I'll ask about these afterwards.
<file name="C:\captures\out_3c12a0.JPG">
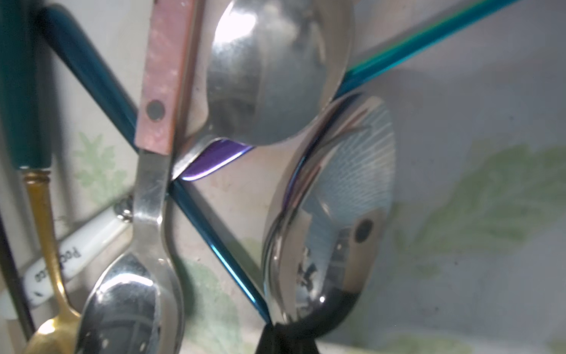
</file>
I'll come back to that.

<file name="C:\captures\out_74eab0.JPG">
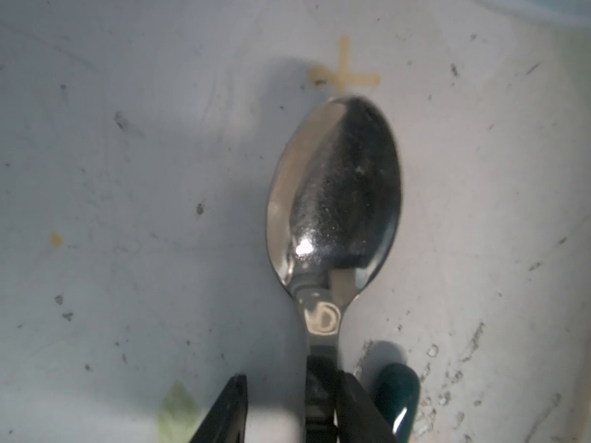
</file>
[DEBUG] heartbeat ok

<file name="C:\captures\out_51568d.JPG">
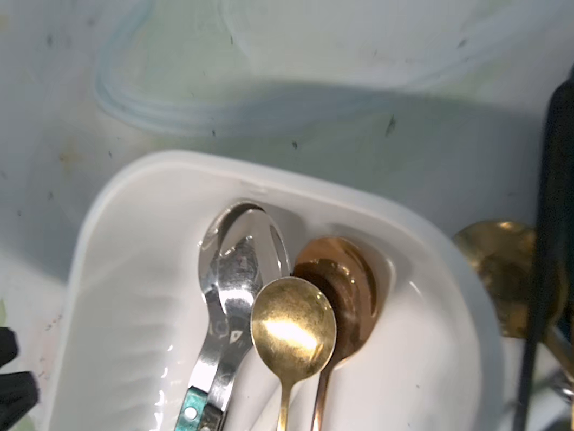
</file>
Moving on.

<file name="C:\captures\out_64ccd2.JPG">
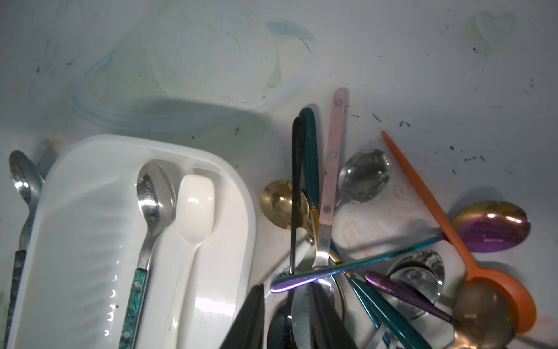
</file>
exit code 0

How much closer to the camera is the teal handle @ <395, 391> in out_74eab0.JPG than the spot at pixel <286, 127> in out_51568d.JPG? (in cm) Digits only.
10.3

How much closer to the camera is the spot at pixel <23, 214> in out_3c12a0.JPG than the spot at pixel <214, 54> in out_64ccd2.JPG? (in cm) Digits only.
10.4

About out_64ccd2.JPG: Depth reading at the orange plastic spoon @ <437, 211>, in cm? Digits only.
17.1

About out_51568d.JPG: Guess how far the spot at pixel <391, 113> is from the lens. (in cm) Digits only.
17.4

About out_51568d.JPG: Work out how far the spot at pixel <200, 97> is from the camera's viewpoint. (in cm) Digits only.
21.6

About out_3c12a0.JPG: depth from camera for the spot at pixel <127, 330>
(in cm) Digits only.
8.5

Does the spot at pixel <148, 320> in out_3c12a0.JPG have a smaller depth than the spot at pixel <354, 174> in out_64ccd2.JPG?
yes

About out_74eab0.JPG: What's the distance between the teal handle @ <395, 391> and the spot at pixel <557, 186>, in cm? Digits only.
9.2

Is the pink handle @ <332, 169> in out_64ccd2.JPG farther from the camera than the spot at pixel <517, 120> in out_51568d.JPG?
yes

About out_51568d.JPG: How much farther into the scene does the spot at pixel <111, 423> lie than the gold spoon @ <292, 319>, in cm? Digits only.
4.1

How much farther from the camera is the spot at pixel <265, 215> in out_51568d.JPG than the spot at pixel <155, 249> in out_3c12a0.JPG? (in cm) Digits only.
6.6

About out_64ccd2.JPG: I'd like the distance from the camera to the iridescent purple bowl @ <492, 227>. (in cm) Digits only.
15.4

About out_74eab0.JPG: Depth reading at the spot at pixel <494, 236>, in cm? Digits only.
9.3

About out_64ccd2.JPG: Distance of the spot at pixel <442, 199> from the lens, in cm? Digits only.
17.7

